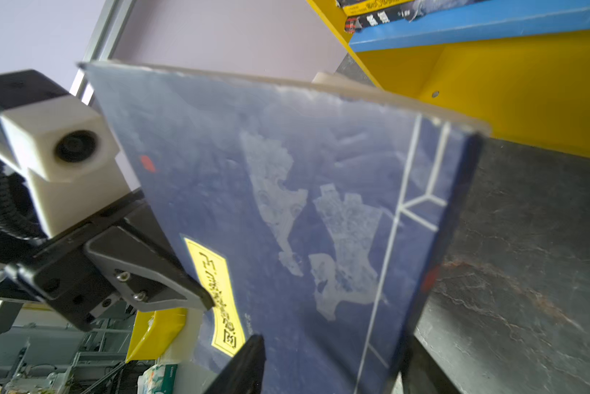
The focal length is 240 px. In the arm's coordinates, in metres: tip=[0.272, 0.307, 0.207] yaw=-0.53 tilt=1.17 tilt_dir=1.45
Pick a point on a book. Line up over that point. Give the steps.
Book: pixel (304, 184)
Where the gripper would land: (339, 349)
Offset right in the image ≈ 0.027 m (measured in the arm's xy plane; from this camera angle, the point appears left of the landing spot)
Offset up in the image ≈ 0.038 m
Image right, in the arm's axes = (cos(yaw), sin(yaw)) = (cos(-0.53), sin(-0.53)) = (0.863, -0.506)
Image up, in the arm's axes = (-sin(yaw), cos(yaw)) = (0.506, 0.863)
Move = offset right · image right + offset up · image up = 0.027 · (0.863, -0.506) + 0.038 · (0.506, 0.863) = (0.043, 0.019) m
Goal = tip + move = (0.272, 0.307) + (0.043, 0.019) = (0.315, 0.326) m
Distance to move = √(0.043² + 0.019²) = 0.047 m
Lined up already (within 0.02 m)? 0.047 ≥ 0.02, so no
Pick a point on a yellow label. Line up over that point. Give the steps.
Yellow label: pixel (210, 263)
Where the gripper would land: (339, 349)
Offset right in the image ≈ -0.061 m
Offset up in the image ≈ 0.039 m
Image right, in the arm's axes = (cos(yaw), sin(yaw)) = (cos(-0.53), sin(-0.53)) = (0.863, -0.506)
Image up, in the arm's axes = (-sin(yaw), cos(yaw)) = (0.506, 0.863)
Move = offset right · image right + offset up · image up = -0.061 · (0.863, -0.506) + 0.039 · (0.506, 0.863) = (-0.033, 0.065) m
Goal = tip + move = (0.272, 0.307) + (-0.033, 0.065) = (0.239, 0.372) m
Distance to move = √((-0.033)² + 0.065²) = 0.073 m
Lined up already (within 0.02 m)? 0.073 ≥ 0.02, so no
